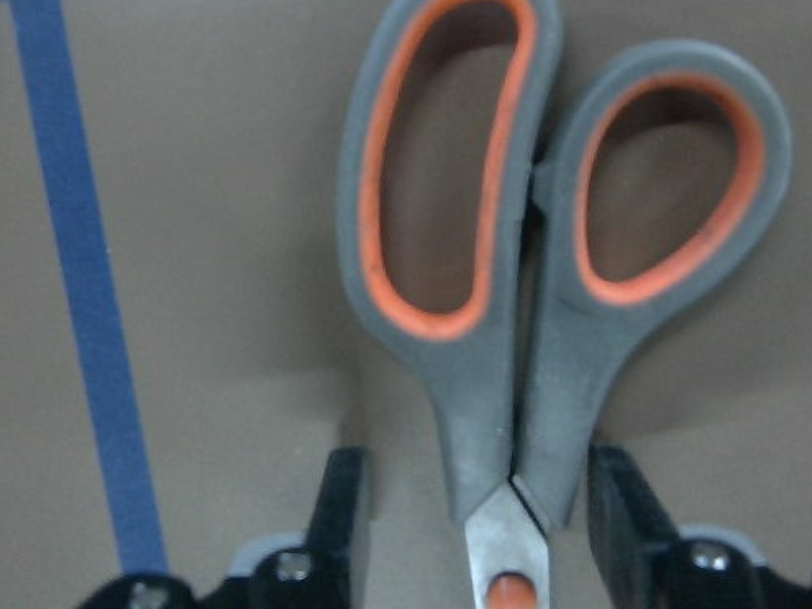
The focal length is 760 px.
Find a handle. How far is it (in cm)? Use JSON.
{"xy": [461, 350], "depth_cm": 14.1}
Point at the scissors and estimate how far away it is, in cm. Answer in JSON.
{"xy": [512, 473], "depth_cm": 14.8}
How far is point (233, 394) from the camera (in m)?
0.15
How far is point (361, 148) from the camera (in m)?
0.14
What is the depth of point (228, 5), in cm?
14.5
